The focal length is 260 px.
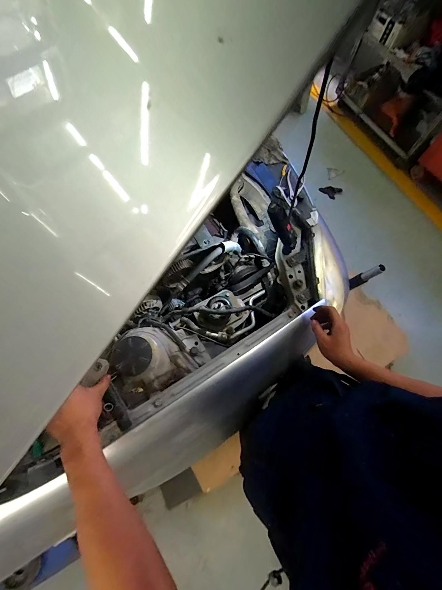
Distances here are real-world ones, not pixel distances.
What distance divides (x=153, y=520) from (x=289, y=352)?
108.8 centimetres

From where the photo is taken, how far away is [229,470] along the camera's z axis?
125.8 cm

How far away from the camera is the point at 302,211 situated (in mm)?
849

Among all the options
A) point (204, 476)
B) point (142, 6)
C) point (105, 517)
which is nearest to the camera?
point (105, 517)

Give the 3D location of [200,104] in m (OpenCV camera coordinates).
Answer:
(-0.066, -0.598, 0.805)

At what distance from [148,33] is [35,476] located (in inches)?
41.17

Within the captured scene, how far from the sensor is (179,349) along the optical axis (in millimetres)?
673

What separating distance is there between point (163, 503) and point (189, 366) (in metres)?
0.975

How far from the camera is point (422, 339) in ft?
5.063

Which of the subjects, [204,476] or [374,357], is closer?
[204,476]

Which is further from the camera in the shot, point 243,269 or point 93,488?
point 243,269

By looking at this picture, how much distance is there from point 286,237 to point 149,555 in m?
0.696

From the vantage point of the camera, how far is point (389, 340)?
1.542 meters

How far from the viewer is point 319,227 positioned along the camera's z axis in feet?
2.841

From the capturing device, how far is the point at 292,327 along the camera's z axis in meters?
0.677

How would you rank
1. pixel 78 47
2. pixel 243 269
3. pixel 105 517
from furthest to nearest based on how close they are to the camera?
pixel 243 269
pixel 78 47
pixel 105 517

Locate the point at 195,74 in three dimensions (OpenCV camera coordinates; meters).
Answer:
(-0.072, -0.611, 0.710)

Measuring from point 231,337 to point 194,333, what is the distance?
125mm

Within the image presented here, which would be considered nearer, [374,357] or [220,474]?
[220,474]

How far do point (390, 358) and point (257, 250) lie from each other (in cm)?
122.6

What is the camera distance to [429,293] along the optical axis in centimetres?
154.0

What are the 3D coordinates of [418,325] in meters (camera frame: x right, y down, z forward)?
(1.216, 0.186, 1.577)

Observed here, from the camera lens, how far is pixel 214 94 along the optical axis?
29.43 inches
